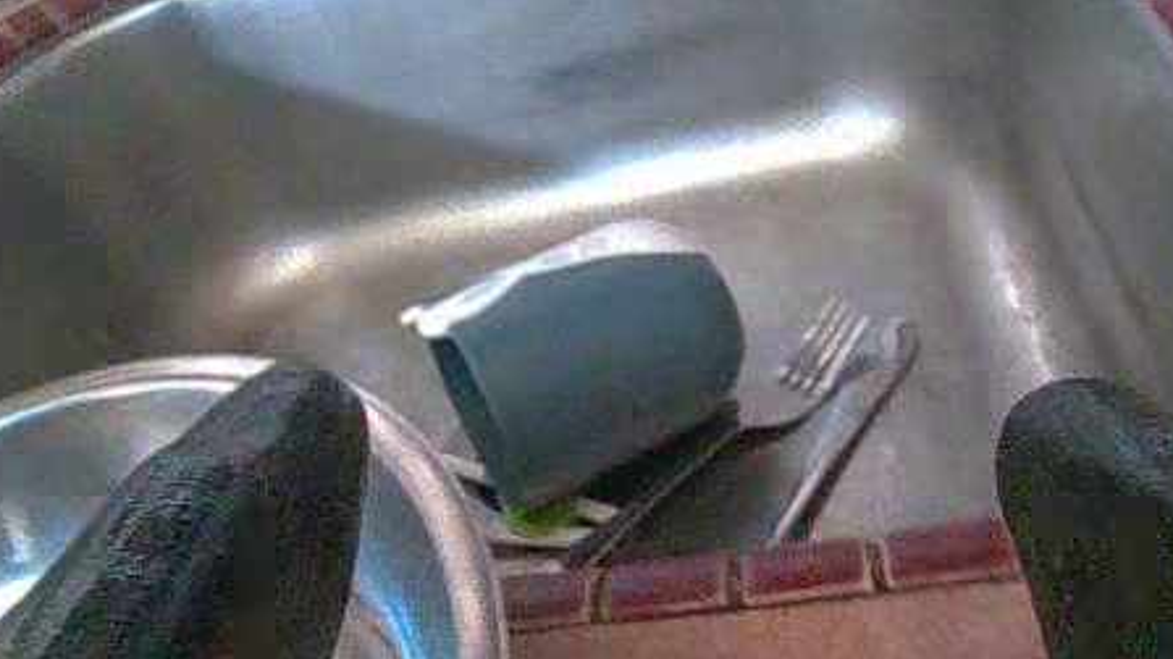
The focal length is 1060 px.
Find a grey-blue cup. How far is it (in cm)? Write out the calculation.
Position in the image: (591, 350)
Edges: (459, 418), (720, 276)
Size in pixels = √((720 - 459)² + (418 - 276)²) = 297 px
Actual size ≈ 9.5 cm
Distance = focal length · actual size / size in pixels = 1060 · 9.5 / 297 = 33.9 cm
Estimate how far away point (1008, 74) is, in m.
0.348
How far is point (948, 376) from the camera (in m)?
0.356
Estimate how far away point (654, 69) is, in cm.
43.3
